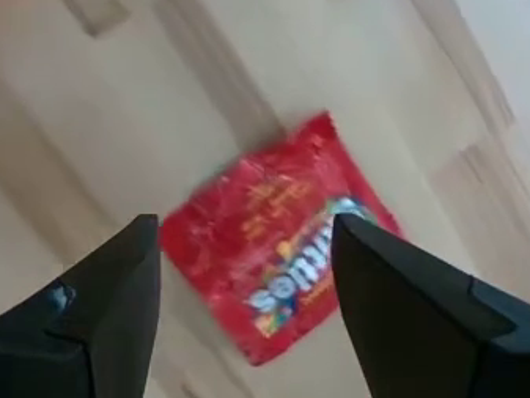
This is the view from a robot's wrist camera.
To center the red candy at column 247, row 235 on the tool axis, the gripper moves 0.3 centimetres to the right and 4.2 centimetres down.
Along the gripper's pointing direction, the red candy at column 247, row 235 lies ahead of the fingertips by 7.7 centimetres.
